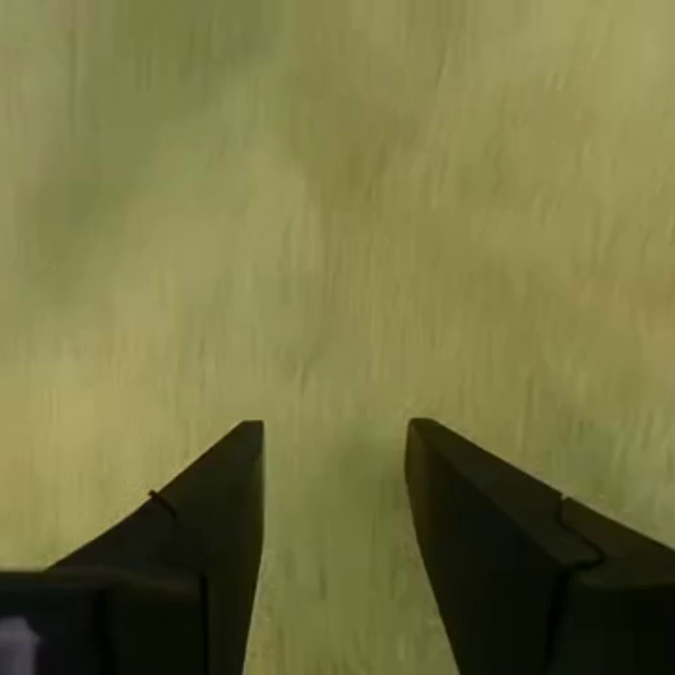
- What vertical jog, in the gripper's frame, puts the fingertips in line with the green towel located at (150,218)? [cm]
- You'd move 2.9 cm up.
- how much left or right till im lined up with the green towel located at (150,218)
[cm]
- Maybe 4.4 cm left.
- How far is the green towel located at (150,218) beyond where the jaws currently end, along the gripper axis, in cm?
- About 6.8 cm, forward only.
